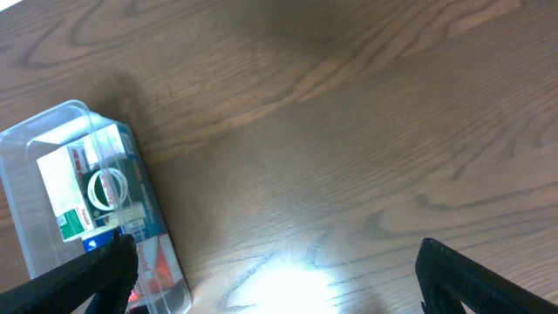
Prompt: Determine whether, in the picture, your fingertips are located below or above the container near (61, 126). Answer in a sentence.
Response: In the picture, the fingertips are below the container near (61, 126).

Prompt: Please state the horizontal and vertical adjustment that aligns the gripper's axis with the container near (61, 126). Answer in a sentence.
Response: Move the gripper 28.7 centimeters to the left and 4.7 centimeters down.

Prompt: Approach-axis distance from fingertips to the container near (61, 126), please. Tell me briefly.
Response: Close to 28.0 centimeters.

